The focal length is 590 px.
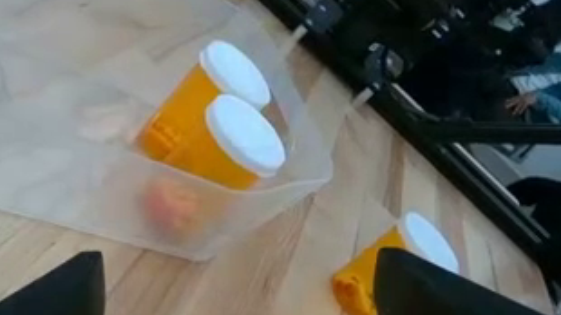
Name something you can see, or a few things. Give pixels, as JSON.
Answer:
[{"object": "basket", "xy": [17, 114]}]

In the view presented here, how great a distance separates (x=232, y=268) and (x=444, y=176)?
0.487 meters

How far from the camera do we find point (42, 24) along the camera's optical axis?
349mm

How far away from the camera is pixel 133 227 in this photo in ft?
0.864

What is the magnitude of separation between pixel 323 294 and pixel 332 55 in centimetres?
40.7

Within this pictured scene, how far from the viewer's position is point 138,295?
259 millimetres

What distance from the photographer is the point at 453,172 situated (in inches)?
29.85

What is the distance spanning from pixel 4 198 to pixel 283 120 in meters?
0.155

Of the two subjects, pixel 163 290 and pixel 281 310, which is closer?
pixel 163 290

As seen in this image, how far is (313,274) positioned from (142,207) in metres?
0.163

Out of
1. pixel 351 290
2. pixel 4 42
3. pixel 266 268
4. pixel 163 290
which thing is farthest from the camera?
pixel 351 290

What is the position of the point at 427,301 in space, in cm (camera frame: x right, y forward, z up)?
(2.1, 8.9, -2.1)

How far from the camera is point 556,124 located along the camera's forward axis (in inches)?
28.73

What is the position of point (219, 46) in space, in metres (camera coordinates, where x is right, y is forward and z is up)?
(-0.034, 0.323, 0.061)

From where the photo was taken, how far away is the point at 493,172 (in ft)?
2.654

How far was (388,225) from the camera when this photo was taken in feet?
1.716

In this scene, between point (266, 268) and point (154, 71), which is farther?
point (154, 71)

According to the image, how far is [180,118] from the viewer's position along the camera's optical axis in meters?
0.311
